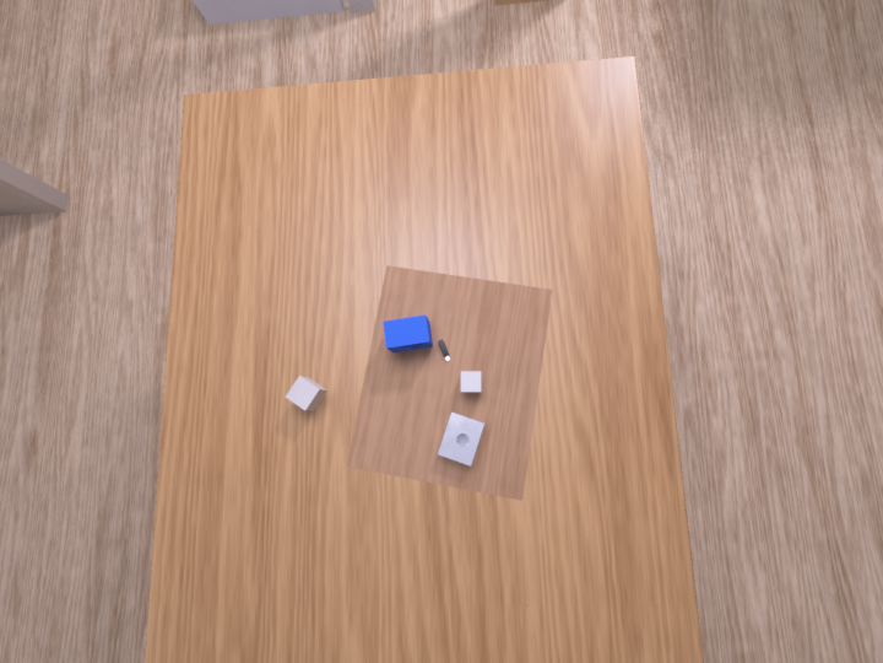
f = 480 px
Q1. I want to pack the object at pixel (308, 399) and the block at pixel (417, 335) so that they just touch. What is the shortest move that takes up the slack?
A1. 131mm

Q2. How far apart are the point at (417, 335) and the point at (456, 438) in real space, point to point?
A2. 181mm

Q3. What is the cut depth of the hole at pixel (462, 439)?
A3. 15mm

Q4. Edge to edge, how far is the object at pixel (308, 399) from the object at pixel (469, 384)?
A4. 233mm

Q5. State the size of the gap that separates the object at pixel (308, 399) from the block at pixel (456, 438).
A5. 217mm

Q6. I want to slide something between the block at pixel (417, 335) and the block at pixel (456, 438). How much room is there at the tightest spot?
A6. 116mm

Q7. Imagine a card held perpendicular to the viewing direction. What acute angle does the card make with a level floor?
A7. 11°

